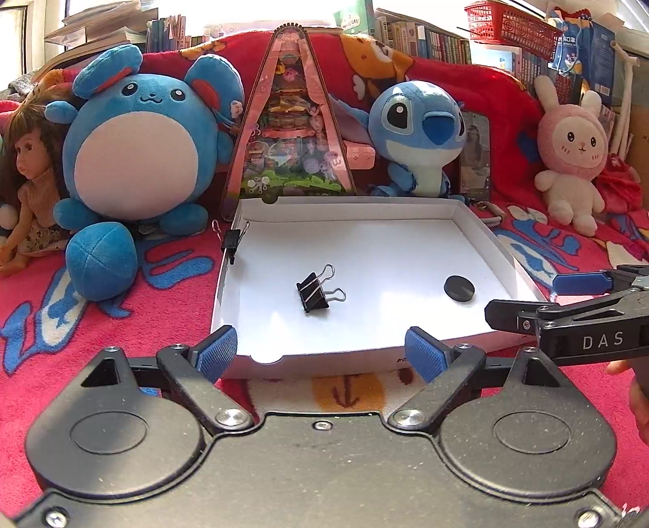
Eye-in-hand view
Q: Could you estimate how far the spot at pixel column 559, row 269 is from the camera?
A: 331 mm
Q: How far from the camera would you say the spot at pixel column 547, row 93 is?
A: 425 mm
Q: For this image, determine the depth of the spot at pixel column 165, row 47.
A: 316 mm
